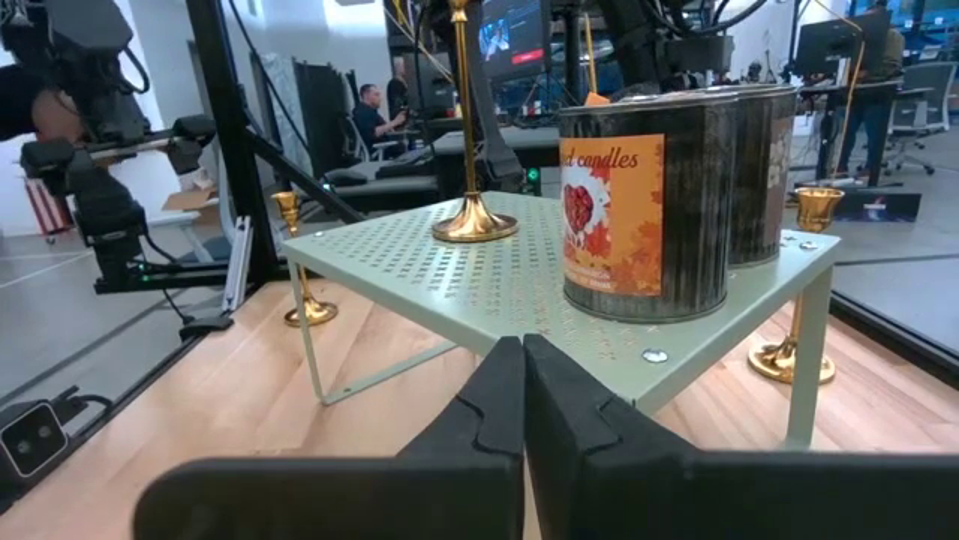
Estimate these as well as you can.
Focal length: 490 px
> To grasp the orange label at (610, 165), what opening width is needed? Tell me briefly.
Somewhere near 4.3cm.
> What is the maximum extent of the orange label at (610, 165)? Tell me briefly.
6.3cm or so.
